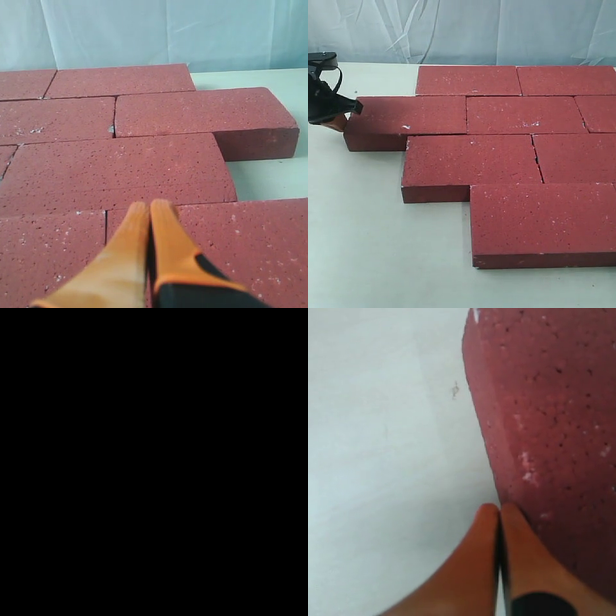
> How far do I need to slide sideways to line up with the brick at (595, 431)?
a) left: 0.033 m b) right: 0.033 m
b
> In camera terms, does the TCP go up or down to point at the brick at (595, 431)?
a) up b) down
a
